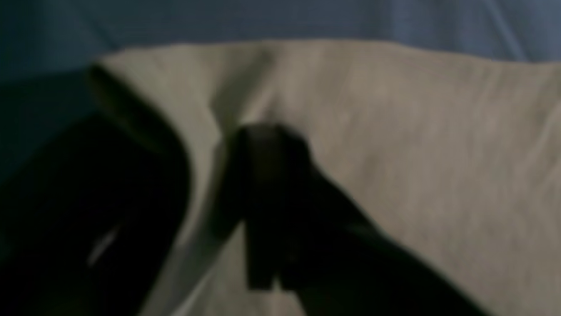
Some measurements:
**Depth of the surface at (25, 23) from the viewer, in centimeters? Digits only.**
9.0

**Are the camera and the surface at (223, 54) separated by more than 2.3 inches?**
Yes

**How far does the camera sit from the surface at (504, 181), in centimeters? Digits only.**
21.8

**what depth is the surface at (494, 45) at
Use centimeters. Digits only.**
21.5

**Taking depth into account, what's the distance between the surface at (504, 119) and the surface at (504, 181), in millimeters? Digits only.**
32

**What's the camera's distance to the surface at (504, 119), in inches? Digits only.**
8.6

